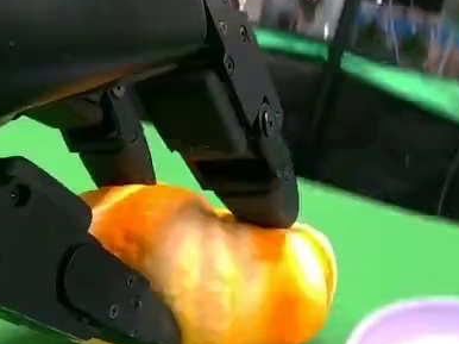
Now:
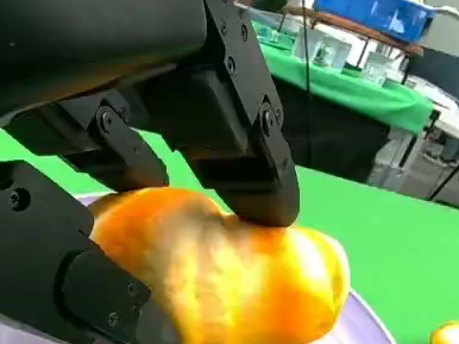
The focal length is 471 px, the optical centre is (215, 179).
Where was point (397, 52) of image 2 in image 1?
out of view
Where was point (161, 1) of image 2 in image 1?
moved
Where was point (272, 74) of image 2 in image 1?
out of view
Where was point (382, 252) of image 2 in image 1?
out of view
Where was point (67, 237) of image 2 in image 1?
on the gripper
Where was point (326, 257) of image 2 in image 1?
moved
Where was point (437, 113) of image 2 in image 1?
out of view
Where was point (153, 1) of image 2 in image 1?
moved
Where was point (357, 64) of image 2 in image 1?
out of view
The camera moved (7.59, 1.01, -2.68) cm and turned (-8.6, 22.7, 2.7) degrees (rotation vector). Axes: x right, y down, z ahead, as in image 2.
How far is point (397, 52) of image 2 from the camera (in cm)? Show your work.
In image 1: out of view, so can't triangulate
Estimated depth ≈ 97.4 cm
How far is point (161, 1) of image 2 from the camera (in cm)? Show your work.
In image 1: it moved, so can't triangulate
Estimated depth ≈ 7.8 cm
